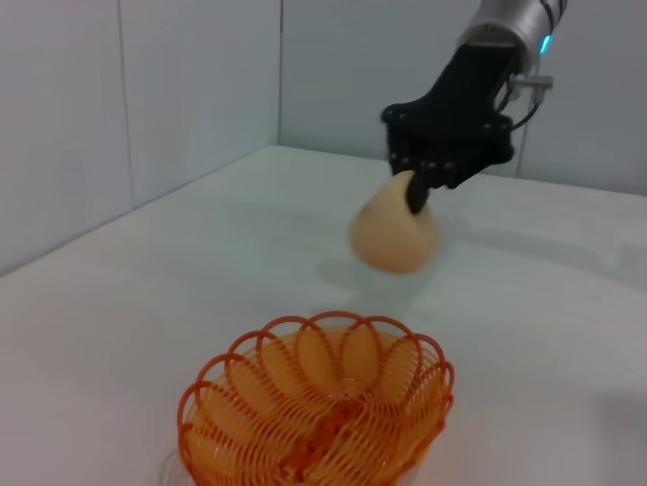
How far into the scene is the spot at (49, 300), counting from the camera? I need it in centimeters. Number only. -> 51.3
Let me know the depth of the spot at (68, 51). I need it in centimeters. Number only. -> 57.4
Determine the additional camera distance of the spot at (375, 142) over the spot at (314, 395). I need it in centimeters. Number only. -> 59.6
